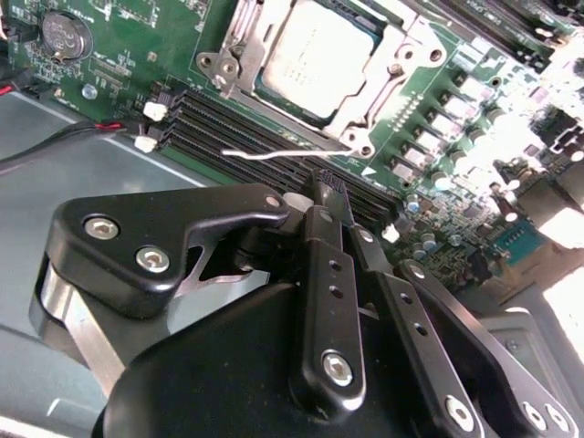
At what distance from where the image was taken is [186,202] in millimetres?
96

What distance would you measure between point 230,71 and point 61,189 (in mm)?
96

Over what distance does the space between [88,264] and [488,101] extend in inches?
7.19

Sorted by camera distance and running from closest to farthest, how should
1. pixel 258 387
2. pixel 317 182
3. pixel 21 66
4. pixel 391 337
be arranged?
pixel 258 387 → pixel 391 337 → pixel 317 182 → pixel 21 66

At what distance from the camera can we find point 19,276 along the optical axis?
130mm

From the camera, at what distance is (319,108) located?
0.176 meters

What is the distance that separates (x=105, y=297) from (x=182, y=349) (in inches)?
0.82

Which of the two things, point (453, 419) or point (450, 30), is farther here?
point (450, 30)

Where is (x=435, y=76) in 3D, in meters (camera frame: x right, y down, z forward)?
(0.068, -0.067, 0.170)

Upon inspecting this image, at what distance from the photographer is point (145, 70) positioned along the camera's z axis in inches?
7.26

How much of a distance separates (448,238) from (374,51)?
124 mm

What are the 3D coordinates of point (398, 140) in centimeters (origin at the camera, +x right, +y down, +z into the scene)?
(5.7, -4.0, 19.0)

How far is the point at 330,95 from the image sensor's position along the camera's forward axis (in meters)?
0.173

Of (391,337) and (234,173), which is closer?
(391,337)

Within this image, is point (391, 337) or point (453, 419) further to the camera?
point (391, 337)

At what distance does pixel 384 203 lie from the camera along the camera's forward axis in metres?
0.210

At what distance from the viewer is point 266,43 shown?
0.536ft

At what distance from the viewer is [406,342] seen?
78mm

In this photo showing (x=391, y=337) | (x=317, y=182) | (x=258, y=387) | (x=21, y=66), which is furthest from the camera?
(x=21, y=66)

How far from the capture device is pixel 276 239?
4.46 inches

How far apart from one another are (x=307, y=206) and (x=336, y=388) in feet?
0.261

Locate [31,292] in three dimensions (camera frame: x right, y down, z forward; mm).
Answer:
(-93, 27, 128)

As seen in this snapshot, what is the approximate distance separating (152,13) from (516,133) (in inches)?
7.38
